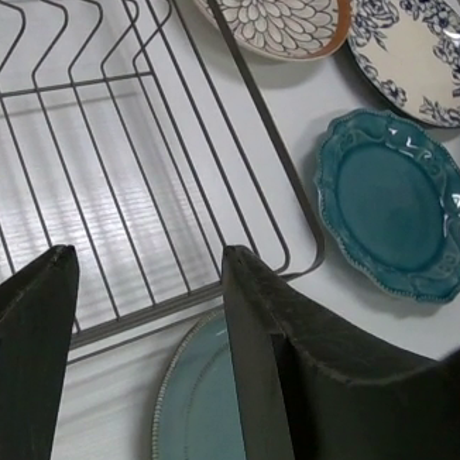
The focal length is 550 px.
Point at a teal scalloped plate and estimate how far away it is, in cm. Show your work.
Position in the image: (398, 210)
Opposite edges: (339, 118), (456, 294)
Size in pixels = sqrt((456 - 339)**2 + (294 - 118)**2) = 211 px
True size ~ 20.3 cm
Distance from the camera = focal length * true size / size in pixels = 550 * 20.3 / 211 = 52.9 cm
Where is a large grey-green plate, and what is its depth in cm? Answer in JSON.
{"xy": [198, 440], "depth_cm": 39.3}
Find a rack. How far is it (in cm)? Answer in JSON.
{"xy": [50, 105], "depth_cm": 45.8}
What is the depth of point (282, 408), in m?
0.07
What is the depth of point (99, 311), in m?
0.41
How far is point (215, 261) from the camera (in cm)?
45.7
